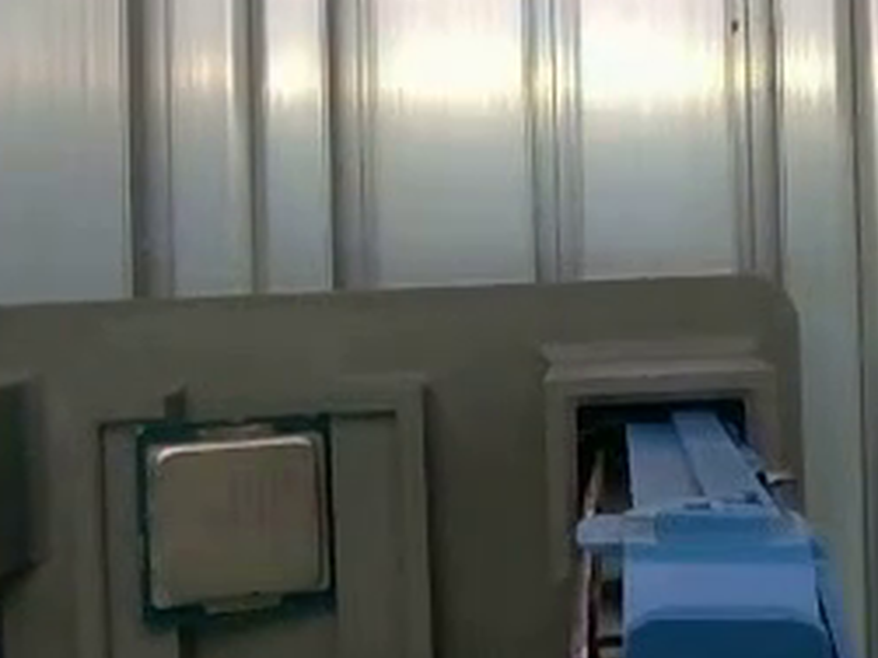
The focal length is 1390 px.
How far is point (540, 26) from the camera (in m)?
0.279
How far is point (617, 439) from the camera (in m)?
0.230
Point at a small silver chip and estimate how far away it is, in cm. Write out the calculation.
Location: (236, 498)
Edge pixels: (148, 524), (327, 517)
Size in pixels = sqrt((327 - 148)**2 + (524 - 517)**2) = 179 px
True size ~ 3.2 cm
Depth = focal length * true size / size in pixels = 1390 * 3.2 / 179 = 24.8 cm
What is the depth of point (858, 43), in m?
0.278
